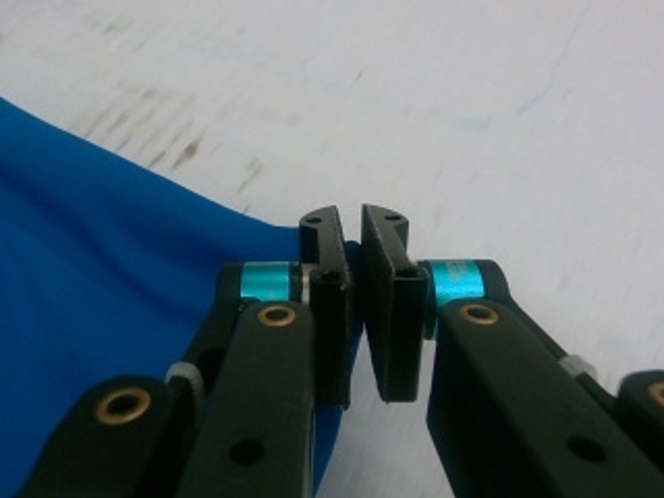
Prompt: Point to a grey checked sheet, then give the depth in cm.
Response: I don't see the grey checked sheet anywhere in the frame.

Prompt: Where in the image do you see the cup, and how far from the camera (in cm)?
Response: No cup in view, so I can't say.

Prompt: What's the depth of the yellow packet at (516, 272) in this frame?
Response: This photo doesn't show any yellow packet.

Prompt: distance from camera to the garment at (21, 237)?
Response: In camera coordinates, the garment at (21, 237) has a depth of 17.6 centimeters.

